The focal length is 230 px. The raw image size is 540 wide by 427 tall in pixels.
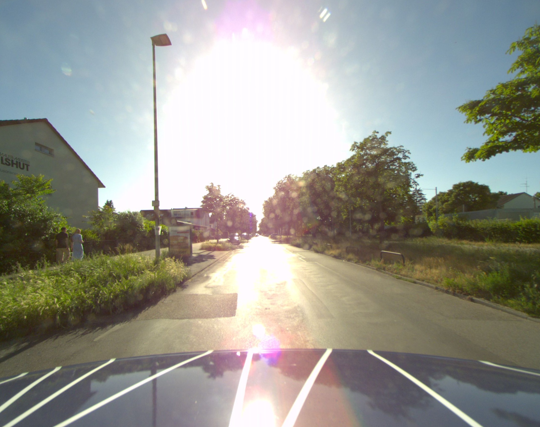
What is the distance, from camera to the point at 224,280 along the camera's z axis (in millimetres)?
8005

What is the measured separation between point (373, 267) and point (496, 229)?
13331 mm

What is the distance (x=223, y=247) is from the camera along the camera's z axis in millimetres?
21597

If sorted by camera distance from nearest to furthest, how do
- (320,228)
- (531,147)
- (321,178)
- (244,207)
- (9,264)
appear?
(531,147) < (9,264) < (321,178) < (244,207) < (320,228)

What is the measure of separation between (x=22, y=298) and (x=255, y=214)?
7547 cm

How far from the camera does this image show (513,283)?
5.33m

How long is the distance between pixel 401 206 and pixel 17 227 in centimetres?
4007

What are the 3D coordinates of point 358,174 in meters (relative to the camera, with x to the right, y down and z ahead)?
(4.96, -2.15, 13.91)

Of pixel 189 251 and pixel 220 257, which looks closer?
pixel 189 251

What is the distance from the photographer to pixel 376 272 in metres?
9.22

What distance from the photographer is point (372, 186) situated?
13534 mm

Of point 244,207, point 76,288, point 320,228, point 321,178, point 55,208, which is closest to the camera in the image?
point 76,288

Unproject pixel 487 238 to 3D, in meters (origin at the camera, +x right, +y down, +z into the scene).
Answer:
(15.48, 1.89, 17.84)

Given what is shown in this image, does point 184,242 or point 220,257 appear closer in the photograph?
point 184,242

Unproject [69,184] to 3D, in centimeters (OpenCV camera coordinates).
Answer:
(-1520, -217, 1653)

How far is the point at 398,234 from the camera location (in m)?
28.2

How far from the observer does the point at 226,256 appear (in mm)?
16435

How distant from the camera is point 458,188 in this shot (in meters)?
40.6

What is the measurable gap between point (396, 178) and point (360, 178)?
1.98 m

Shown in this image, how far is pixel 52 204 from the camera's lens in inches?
590

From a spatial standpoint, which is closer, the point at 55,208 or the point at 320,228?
the point at 55,208

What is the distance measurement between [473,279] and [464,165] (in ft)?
10.8

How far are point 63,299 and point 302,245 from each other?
1938 centimetres
